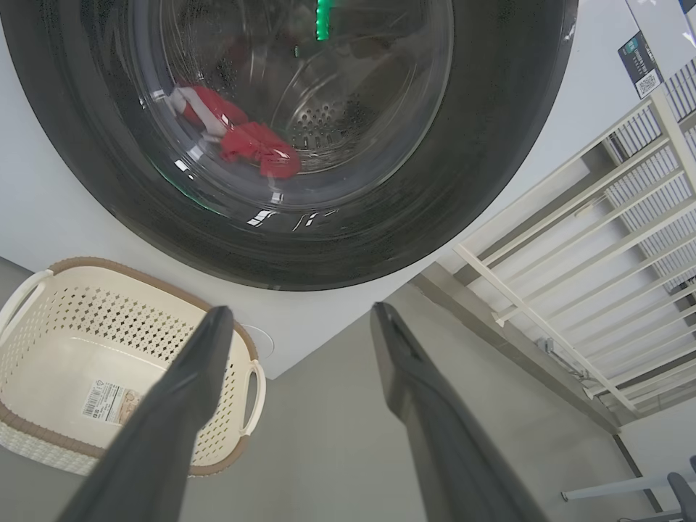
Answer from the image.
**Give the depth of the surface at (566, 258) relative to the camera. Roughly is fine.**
1834 millimeters

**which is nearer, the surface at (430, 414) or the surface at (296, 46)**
the surface at (430, 414)

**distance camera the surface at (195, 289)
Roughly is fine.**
502 millimeters

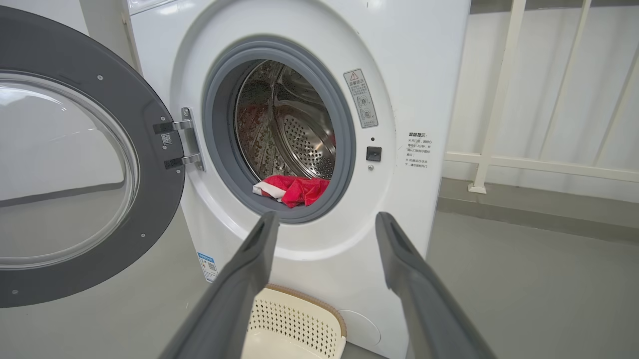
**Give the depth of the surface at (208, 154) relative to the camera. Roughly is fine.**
545 millimeters

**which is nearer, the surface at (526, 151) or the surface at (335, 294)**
the surface at (335, 294)

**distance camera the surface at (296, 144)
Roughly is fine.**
869 millimeters

